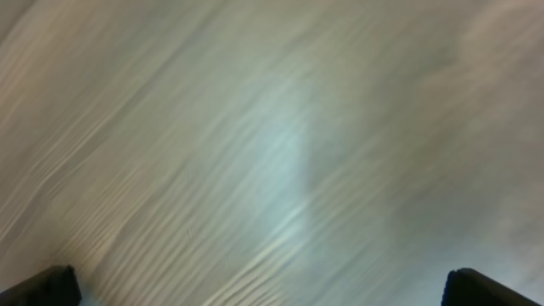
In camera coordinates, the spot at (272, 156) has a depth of 16 inches.
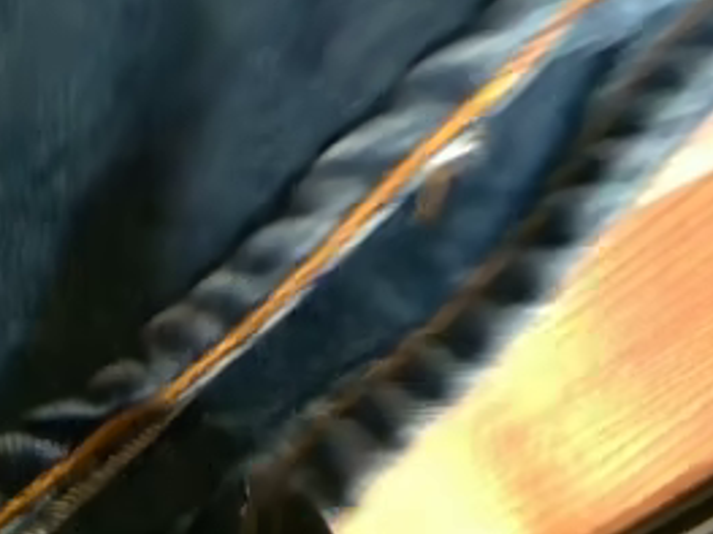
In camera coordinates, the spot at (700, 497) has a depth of 17 inches.
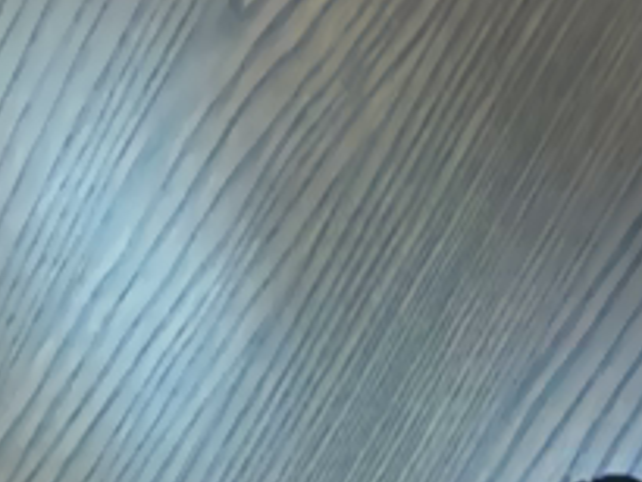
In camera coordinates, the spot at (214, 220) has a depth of 15 inches.
